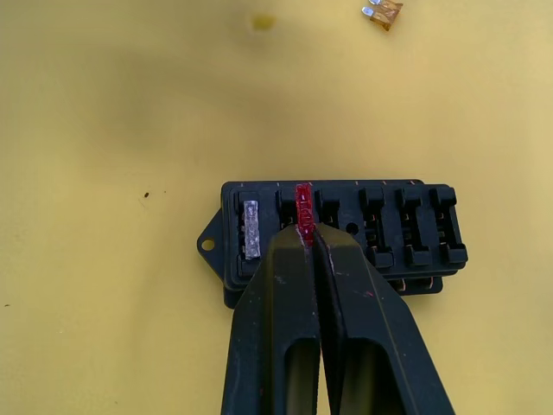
- viewer distance to point (105, 270): 13.1 cm.
- depth reading for point (375, 200): 13.1 cm.
- point (100, 315) depth value: 12.7 cm.
- straight-line distance point (375, 200) to point (77, 250): 11.7 cm.
- relative depth point (368, 240) wrt point (388, 308): 6.9 cm.
- range to point (77, 250): 13.1 cm.
